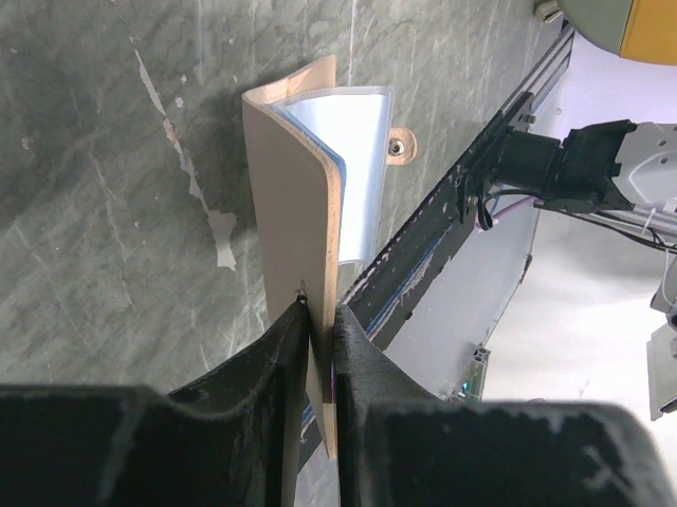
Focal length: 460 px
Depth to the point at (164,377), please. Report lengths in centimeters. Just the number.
22.7
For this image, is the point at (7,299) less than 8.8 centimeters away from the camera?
no
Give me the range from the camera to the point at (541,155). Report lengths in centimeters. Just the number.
49.0
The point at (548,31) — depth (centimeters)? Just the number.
56.8
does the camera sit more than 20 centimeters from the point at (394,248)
yes
